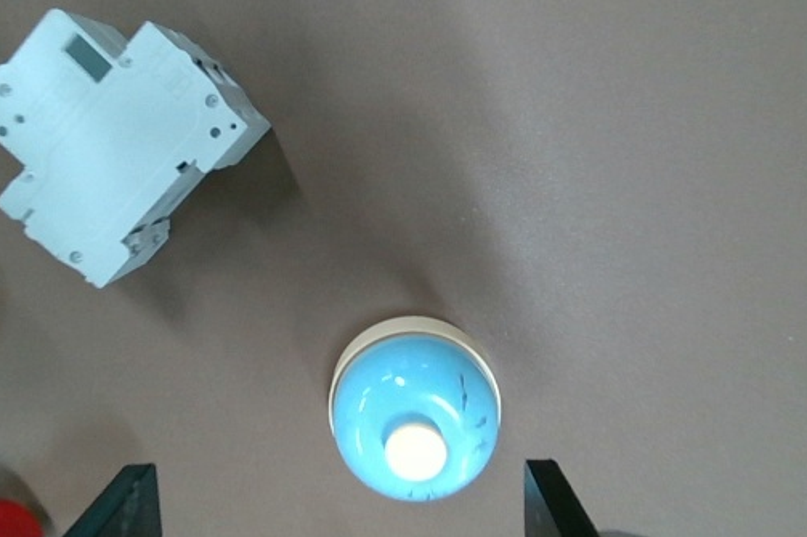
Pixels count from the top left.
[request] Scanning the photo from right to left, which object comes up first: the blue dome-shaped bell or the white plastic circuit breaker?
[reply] the blue dome-shaped bell
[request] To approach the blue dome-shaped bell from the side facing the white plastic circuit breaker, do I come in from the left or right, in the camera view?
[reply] left
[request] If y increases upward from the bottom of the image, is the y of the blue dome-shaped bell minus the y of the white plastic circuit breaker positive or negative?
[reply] negative
